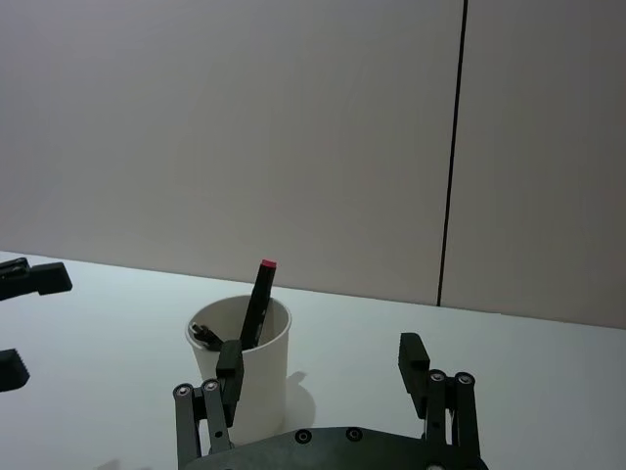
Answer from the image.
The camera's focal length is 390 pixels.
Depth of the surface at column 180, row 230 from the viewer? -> 0.632 m
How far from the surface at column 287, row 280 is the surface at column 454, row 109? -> 0.341 m
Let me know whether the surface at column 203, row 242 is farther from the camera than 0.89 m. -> no
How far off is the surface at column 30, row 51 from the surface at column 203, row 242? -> 0.384 m
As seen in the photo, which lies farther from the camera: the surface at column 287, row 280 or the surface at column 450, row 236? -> the surface at column 287, row 280
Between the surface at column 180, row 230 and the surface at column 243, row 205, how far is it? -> 0.129 m
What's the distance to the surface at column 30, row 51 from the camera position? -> 0.575 m
